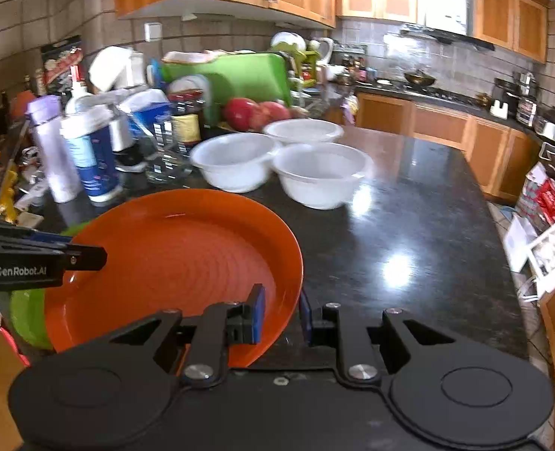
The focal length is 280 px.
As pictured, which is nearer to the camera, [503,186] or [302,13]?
[302,13]

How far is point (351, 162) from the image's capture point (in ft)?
1.183

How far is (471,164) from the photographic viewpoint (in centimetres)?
205.5

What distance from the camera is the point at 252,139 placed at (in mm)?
413

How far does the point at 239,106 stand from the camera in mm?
545

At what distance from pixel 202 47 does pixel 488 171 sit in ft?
8.179

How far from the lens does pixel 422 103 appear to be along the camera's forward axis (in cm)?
198.3

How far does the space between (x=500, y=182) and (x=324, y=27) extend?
86.10 inches

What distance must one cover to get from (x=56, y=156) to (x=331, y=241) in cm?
45.7

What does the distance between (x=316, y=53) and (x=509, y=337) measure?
224.8 centimetres

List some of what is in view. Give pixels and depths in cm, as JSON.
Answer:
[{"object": "dark bench", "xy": [425, 217], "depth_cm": 34.0}]

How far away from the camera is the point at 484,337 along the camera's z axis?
0.188m

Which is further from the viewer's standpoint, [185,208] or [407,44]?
[407,44]

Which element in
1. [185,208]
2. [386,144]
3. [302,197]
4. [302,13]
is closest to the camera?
[185,208]

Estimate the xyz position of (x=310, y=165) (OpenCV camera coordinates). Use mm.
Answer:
(46, -85, 385)

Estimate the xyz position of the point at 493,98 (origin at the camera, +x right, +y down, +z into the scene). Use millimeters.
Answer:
(2106, -1255, 1918)

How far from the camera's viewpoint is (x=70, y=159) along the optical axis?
15.06 inches

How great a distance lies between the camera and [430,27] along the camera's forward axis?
171.2 centimetres
